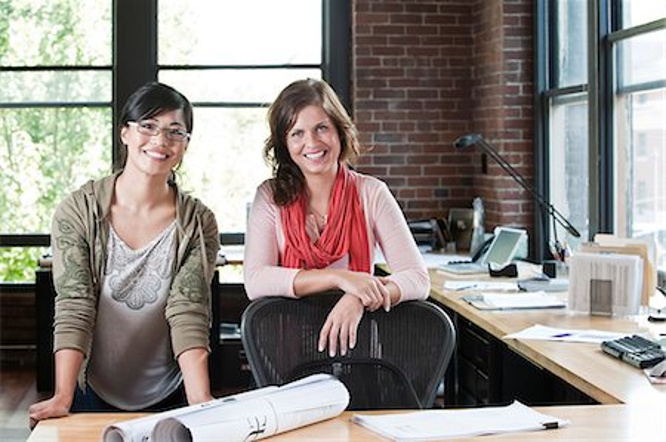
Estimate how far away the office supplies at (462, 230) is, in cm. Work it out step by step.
Edge pixels: (460, 207), (459, 252)
Physical size ~ 27.0 cm
Size in pixels = sqrt((460 - 459)**2 + (252 - 207)**2) = 45 px
Focal length ~ 1060 px
Distance = focal length * physical size / size in pixels = 1060 * 27.0 / 45 = 636.0 cm
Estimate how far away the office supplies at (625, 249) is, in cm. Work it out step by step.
Edge pixels: (582, 243), (649, 303)
Physical size ~ 32.4 cm
Size in pixels = sqrt((649 - 582)**2 + (303 - 243)**2) = 90 px
Distance = focal length * physical size / size in pixels = 1060 * 32.4 / 90 = 381.6 cm
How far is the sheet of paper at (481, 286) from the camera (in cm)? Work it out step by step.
Edge pixels: (443, 285), (517, 286)
Physical size ~ 32.5 cm
Size in pixels = sqrt((517 - 443)**2 + (286 - 285)**2) = 74 px
Distance = focal length * physical size / size in pixels = 1060 * 32.5 / 74 = 465.5 cm
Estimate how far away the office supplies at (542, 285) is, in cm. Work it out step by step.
Edge pixels: (517, 284), (568, 285)
Physical size ~ 21.7 cm
Size in pixels = sqrt((568 - 517)**2 + (285 - 284)**2) = 51 px
Distance = focal length * physical size / size in pixels = 1060 * 21.7 / 51 = 451.0 cm
